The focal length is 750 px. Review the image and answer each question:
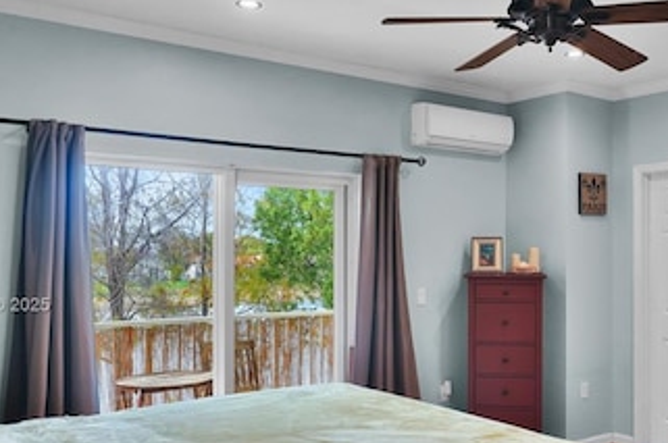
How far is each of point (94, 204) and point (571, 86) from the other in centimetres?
311

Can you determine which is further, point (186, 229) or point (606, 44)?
point (186, 229)

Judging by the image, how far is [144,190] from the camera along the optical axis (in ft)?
14.4

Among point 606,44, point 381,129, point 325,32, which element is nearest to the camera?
point 606,44

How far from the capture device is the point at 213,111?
4.47 meters

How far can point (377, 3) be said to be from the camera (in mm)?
3741

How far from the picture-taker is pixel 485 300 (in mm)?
4969

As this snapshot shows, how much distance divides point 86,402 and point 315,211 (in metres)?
1.83

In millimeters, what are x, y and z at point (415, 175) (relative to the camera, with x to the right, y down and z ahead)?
(561, -307, 5113)

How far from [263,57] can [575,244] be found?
2.38m

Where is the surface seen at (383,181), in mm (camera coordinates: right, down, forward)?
(331, -247, 4840)

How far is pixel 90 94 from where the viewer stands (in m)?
4.13

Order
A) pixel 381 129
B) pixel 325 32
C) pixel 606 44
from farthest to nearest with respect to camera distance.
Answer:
pixel 381 129 > pixel 325 32 > pixel 606 44

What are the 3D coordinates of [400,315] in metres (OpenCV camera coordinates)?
(0.43, 0.60, 4.75)

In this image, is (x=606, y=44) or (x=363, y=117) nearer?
(x=606, y=44)

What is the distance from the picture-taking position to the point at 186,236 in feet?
14.7

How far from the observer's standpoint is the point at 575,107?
5118 millimetres

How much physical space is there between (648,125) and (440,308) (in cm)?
196

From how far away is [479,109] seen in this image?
5.46 meters

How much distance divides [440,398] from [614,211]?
187 cm

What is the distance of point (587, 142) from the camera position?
5172 millimetres

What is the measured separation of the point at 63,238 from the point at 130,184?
595 millimetres

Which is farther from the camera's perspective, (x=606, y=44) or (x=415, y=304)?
(x=415, y=304)
